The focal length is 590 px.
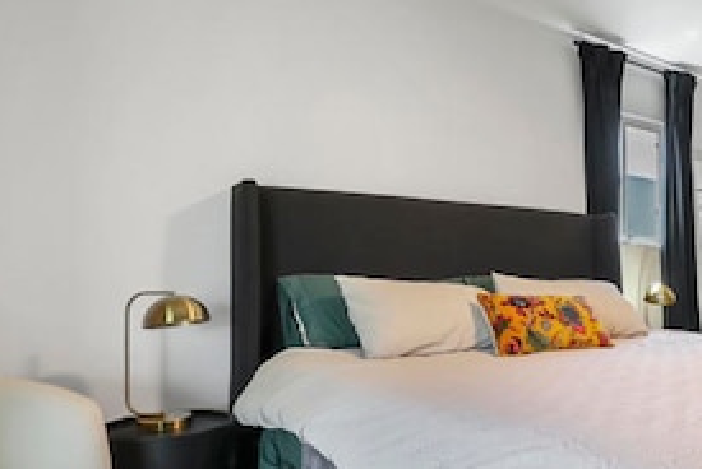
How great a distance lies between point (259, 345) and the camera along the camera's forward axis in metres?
2.46

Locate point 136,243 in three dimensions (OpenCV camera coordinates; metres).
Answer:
(-0.78, 0.05, 2.52)

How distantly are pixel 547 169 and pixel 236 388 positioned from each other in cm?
218

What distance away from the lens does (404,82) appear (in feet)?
10.2

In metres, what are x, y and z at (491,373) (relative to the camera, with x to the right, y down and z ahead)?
(0.45, 0.43, 1.75)

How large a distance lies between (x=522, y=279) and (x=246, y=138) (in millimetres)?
1427

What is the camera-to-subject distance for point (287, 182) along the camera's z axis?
2.82 m

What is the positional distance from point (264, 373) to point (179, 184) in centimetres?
87

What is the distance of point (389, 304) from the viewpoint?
2328mm

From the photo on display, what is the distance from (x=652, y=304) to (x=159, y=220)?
113 inches

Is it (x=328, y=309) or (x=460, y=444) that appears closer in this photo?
(x=460, y=444)

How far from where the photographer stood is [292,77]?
2857 millimetres

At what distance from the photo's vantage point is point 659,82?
13.1ft

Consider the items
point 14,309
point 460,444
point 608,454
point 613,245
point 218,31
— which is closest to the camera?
point 608,454

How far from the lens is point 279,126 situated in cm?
282

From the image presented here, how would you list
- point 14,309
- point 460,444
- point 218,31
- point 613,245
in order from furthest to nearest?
point 613,245, point 218,31, point 14,309, point 460,444

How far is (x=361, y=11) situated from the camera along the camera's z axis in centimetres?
302

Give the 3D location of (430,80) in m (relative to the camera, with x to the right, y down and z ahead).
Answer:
(0.46, -0.80, 3.17)

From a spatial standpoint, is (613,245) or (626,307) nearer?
(626,307)

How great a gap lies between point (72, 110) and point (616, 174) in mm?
2928

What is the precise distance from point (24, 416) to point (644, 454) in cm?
171

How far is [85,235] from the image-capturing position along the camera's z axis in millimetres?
2444

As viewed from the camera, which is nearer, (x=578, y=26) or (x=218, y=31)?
(x=218, y=31)
